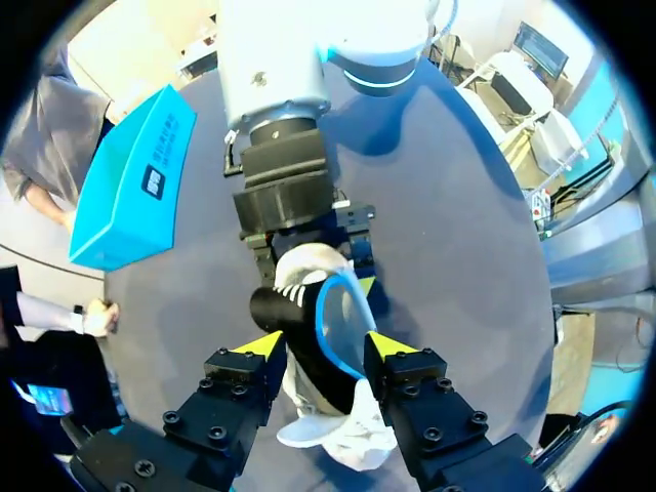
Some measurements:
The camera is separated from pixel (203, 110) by 41.4 centimeters.
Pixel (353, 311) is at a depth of 17.2 centimeters.
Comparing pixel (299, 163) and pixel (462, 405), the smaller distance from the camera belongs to pixel (462, 405).
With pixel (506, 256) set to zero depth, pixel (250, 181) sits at -8.7 centimeters.
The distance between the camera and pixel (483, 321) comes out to 23.3 centimeters.
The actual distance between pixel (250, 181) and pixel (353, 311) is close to 13.4 centimeters.
